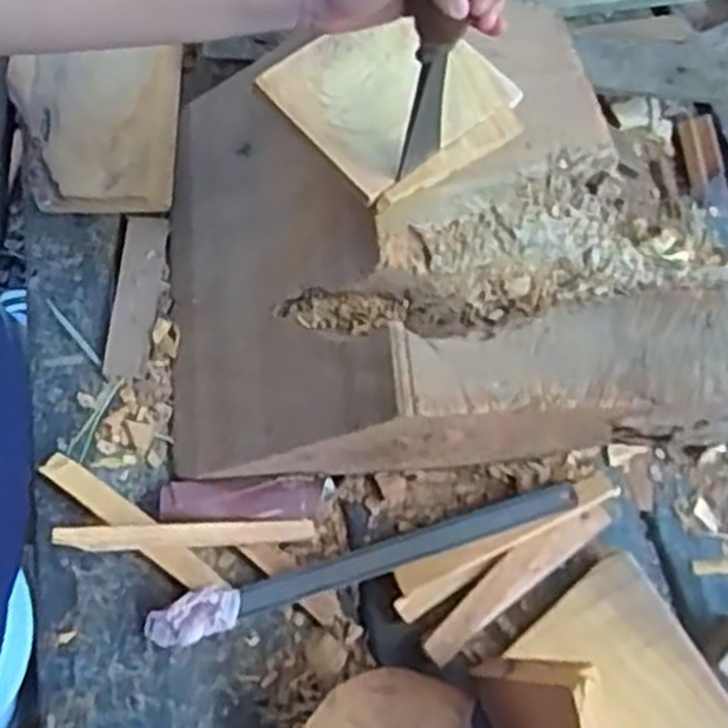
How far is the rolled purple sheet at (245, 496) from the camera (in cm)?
64.7
